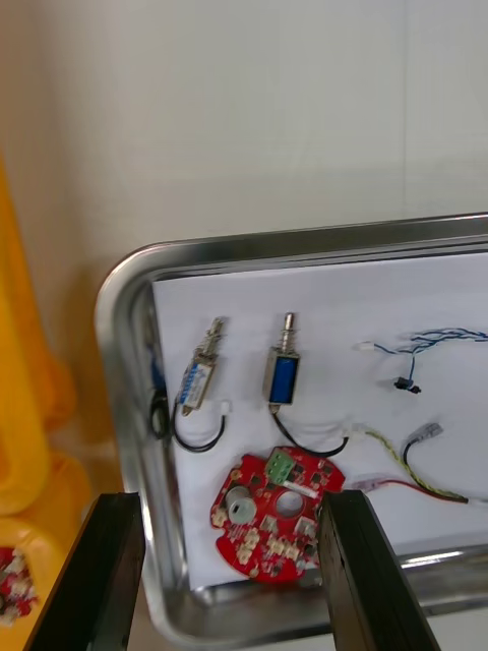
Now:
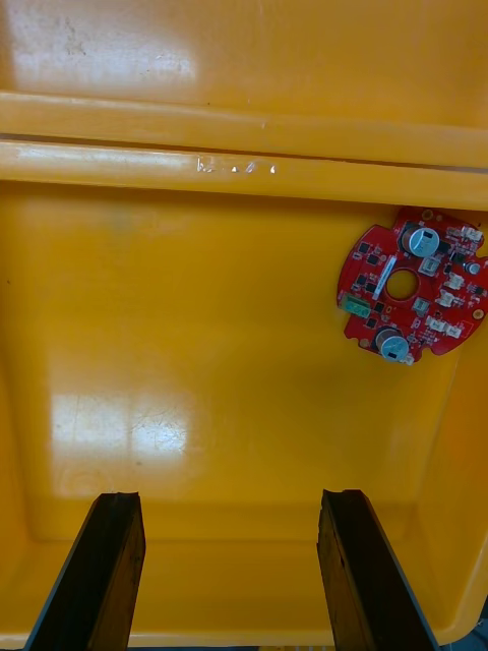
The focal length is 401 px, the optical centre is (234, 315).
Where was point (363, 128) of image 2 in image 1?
out of view
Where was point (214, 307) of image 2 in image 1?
out of view
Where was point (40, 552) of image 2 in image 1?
out of view
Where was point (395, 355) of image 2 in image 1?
out of view
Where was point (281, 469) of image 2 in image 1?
out of view
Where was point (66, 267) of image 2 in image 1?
out of view
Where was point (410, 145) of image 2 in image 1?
out of view
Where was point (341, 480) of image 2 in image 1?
out of view
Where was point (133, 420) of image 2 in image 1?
out of view
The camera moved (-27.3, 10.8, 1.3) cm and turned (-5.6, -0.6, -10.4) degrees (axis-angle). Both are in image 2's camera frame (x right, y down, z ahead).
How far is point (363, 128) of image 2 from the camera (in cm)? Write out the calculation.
In image 1: out of view, so can't triangulate
Depth by eye ≈ 15.7 cm
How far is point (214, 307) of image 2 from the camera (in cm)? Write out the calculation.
In image 1: out of view, so can't triangulate
Depth by eye ≈ 24.9 cm
